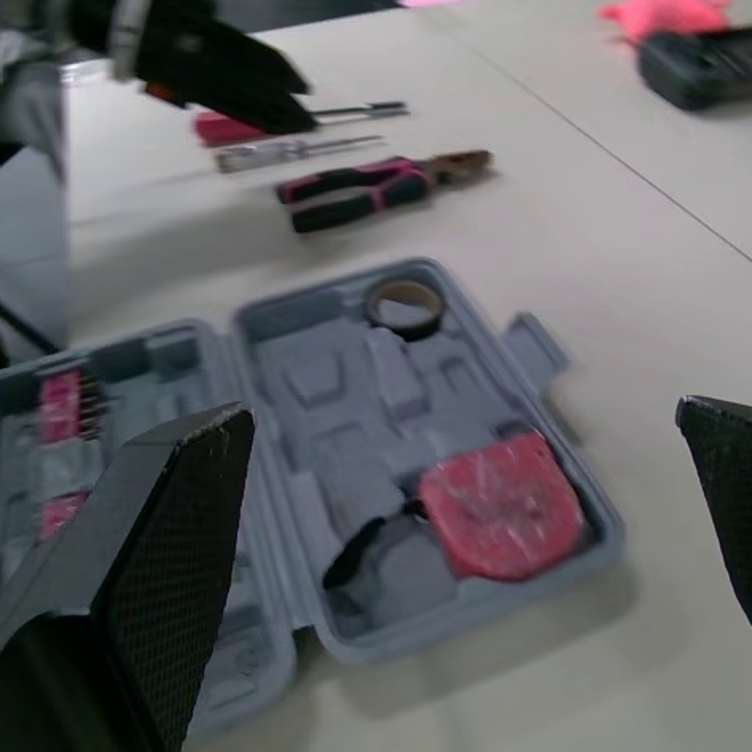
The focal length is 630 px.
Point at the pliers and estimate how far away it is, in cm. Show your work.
Location: (395, 182)
Edge pixels: (311, 204), (491, 159)
Size in pixels = √((491 − 311)² + (204 − 159)²) = 186 px
True size ≈ 13.3 cm
Depth = focal length × true size / size in pixels = 630 × 13.3 / 186 = 45.0 cm
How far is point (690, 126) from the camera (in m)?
0.495
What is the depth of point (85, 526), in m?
0.063
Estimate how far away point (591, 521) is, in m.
0.245
